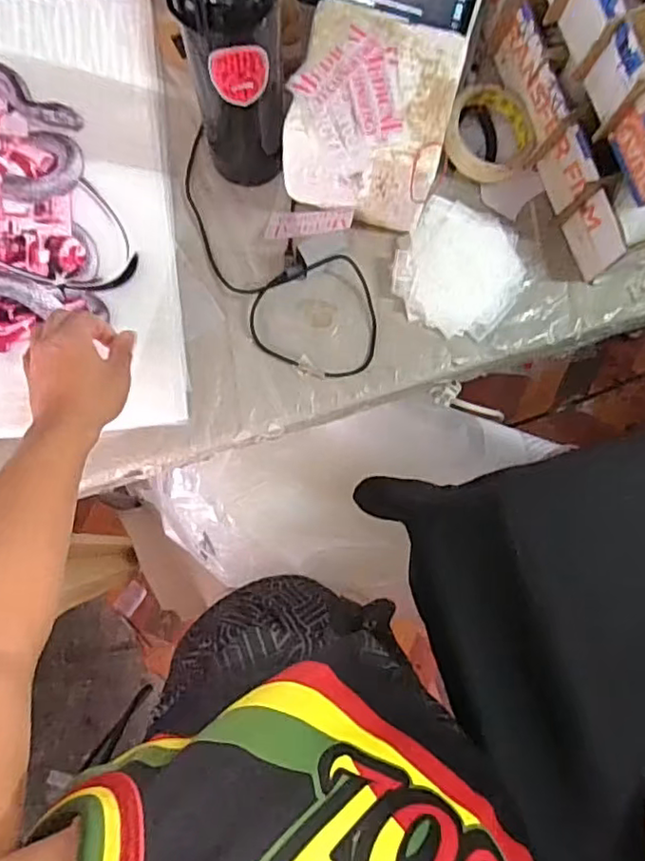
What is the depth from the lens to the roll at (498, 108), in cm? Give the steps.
Opposite edges: (489, 84), (489, 184)
Real size across the line of sight ≈ 10.5 cm
Apparent size = 184 − 84 = 100 px
Focal length ≈ 600 px
Distance from the camera = focal length × real size ÷ apparent size = 600 × 10.5 ÷ 100 = 63.0 cm
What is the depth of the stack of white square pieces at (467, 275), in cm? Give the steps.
Opposite edges: (400, 241), (516, 300)
Real size across the line of sight ≈ 13.5 cm
Apparent size = √((516 − 400)² + (300 − 241)²) = 130 px
Distance from the camera = focal length × real size ÷ apparent size = 600 × 13.5 ÷ 130 = 62.3 cm
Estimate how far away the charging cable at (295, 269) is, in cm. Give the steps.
Opposite edges: (182, 189), (375, 353)
Real size across the line of sight ≈ 25.8 cm
Apparent size = √((375 − 182)² + (353 − 189)²) = 253 px
Distance from the camera = focal length × real size ÷ apparent size = 600 × 25.8 ÷ 253 = 61.2 cm
